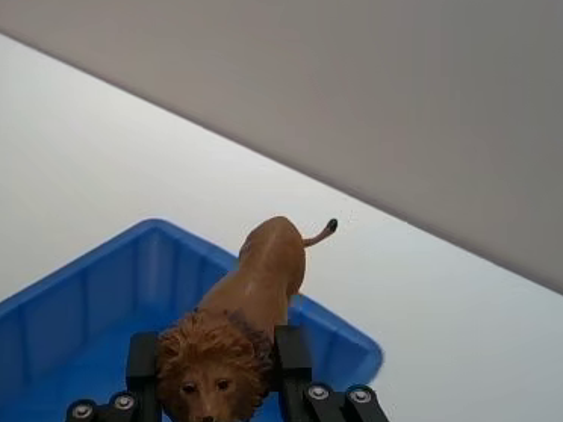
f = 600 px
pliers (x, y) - Pliers not visible
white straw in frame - NO
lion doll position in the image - (241, 306)
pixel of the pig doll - Not in view
